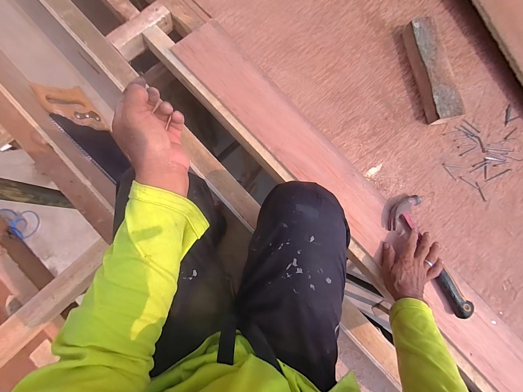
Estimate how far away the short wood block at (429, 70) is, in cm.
59.3
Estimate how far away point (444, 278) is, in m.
0.52
